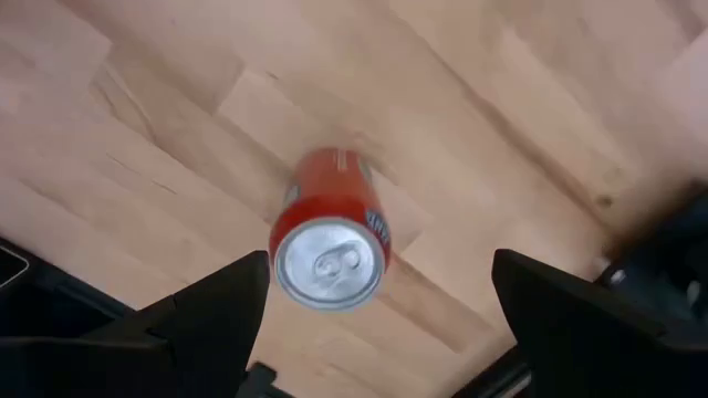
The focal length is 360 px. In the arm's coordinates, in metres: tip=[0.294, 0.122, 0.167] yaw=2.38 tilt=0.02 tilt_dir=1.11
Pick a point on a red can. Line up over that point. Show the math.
Red can: pixel (330, 236)
Going straight down, the gripper lands at: (364, 140)
Error right in the picture ~ -0.020 m
Error up in the picture ~ -0.017 m
Picture right, in the arm's axes = (cos(yaw), sin(yaw)) = (cos(2.38), sin(2.38)) = (-0.724, 0.690)
Picture up, in the arm's axes = (-sin(yaw), cos(yaw)) = (-0.690, -0.724)
Move = error right * picture right + error up * picture up = -0.020 * (-0.724, 0.690) + (-0.017) * (-0.690, -0.724) = (0.026, -0.001) m
New position = tip + move = (0.294, 0.122) + (0.026, -0.001) = (0.320, 0.121) m
Length of the move = sqrt(0.026**2 + (-0.001)**2) = 0.026 m
Already lined up (within 0.02 m)? 0.026 >= 0.02, so no
